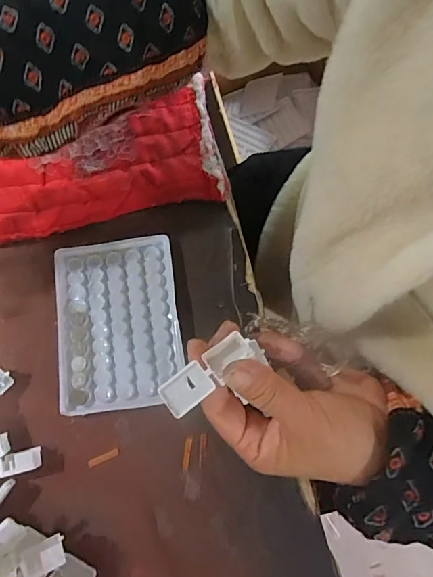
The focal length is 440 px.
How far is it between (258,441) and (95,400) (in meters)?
0.12

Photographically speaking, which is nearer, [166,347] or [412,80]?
[412,80]

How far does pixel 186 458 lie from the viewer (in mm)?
311

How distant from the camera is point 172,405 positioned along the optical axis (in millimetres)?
239

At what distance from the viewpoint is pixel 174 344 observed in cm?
33.4

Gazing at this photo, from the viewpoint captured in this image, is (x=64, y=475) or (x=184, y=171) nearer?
(x=64, y=475)

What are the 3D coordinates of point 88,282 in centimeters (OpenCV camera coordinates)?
(-10.5, -0.6, 34.6)

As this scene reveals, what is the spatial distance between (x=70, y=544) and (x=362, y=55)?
34.3 centimetres

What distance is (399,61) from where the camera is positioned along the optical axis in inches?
8.46

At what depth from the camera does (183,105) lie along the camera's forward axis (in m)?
0.40

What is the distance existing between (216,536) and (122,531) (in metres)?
0.06

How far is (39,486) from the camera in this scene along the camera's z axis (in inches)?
11.98

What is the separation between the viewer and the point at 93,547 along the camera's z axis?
0.967ft

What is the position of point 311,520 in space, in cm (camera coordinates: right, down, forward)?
(6.0, 15.1, 30.7)

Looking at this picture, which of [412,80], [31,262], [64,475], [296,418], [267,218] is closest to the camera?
[412,80]

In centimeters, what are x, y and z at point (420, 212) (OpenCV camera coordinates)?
(10.0, -3.9, 22.6)

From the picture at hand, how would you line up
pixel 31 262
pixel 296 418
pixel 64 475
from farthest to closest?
pixel 31 262 > pixel 64 475 > pixel 296 418

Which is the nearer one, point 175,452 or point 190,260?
point 175,452

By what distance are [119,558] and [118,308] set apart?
16.7cm

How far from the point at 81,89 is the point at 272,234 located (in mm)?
283

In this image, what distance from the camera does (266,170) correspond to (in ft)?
1.83

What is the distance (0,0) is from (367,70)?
8.25 inches

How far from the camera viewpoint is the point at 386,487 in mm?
255
